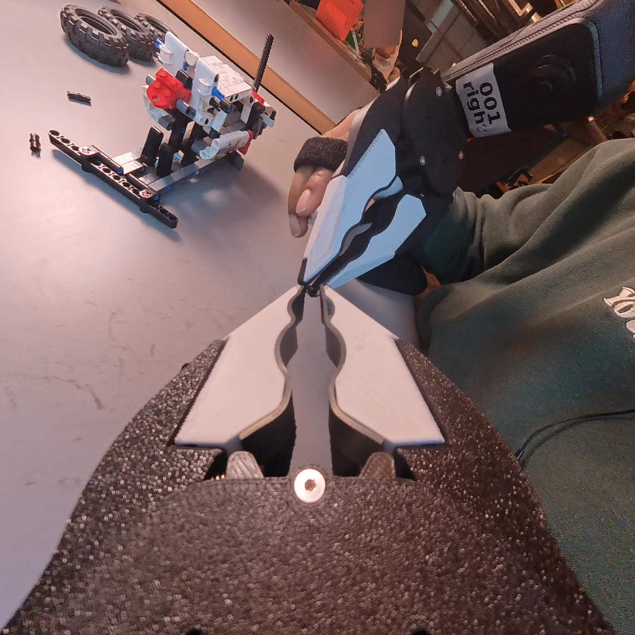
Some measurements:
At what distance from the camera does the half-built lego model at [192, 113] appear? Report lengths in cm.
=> 21.0
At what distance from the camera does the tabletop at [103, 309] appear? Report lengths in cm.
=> 16.3
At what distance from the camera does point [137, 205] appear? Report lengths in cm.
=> 21.7
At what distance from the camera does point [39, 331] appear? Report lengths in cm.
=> 14.1
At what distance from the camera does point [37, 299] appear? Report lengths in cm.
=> 14.8
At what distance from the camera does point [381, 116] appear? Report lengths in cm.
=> 15.6
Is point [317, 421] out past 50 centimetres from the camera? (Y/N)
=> N
